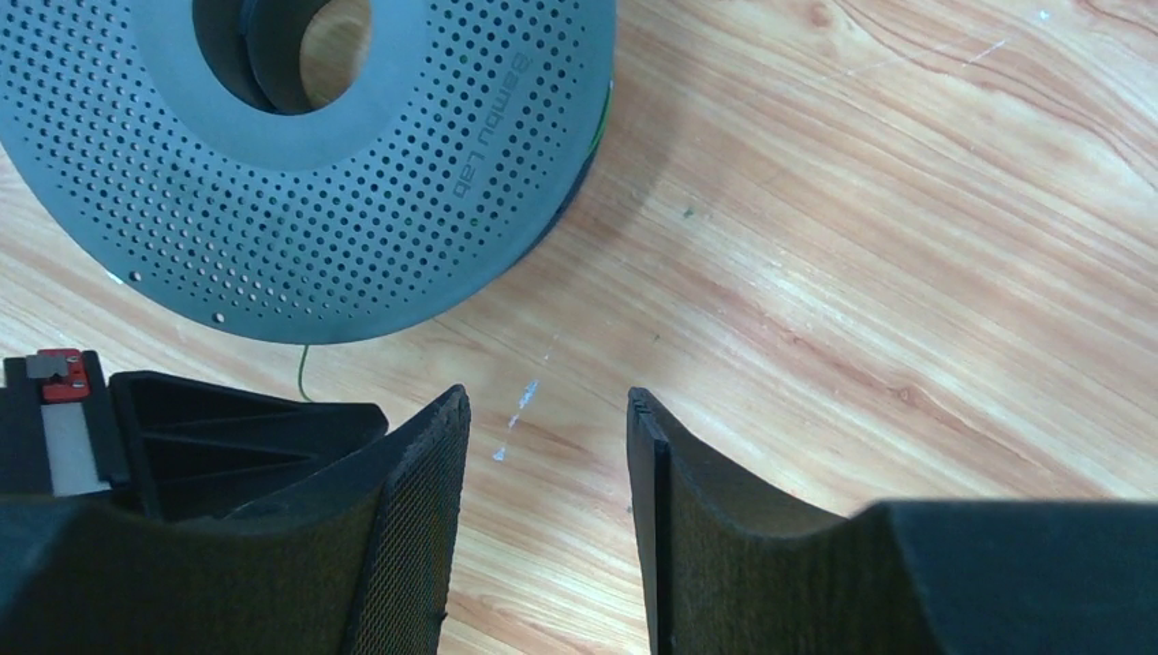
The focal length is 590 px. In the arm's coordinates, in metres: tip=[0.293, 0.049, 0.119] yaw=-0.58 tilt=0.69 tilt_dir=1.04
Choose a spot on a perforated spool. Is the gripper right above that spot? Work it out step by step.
Perforated spool: at (312, 225)
Where the gripper would land: (570, 325)
Offset right in the picture ~ -0.078 m
Offset up in the picture ~ 0.044 m
Picture right, in the arm's axes = (cos(yaw), sin(yaw)) = (cos(-0.58), sin(-0.58)) = (0.836, -0.548)
Picture up, in the arm's axes = (-sin(yaw), cos(yaw)) = (0.548, 0.836)
Move = offset right * picture right + offset up * picture up = -0.078 * (0.836, -0.548) + 0.044 * (0.548, 0.836) = (-0.041, 0.080) m
New position = tip + move = (0.293, 0.049) + (-0.041, 0.080) = (0.252, 0.129) m
Length of the move = sqrt((-0.041)**2 + 0.080**2) = 0.090 m
Lined up (within 0.02 m)? 0.090 >= 0.02, so no
